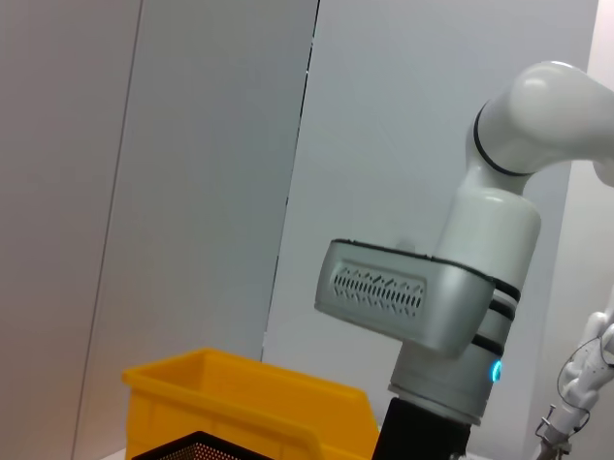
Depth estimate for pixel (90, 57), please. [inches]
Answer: Around 19.6 inches.
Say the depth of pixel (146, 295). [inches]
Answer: Around 24.7 inches.
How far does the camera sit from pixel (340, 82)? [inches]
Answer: Around 35.9 inches.
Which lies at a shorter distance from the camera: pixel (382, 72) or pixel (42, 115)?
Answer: Pixel (42, 115).
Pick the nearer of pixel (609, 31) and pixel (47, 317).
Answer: Pixel (47, 317).
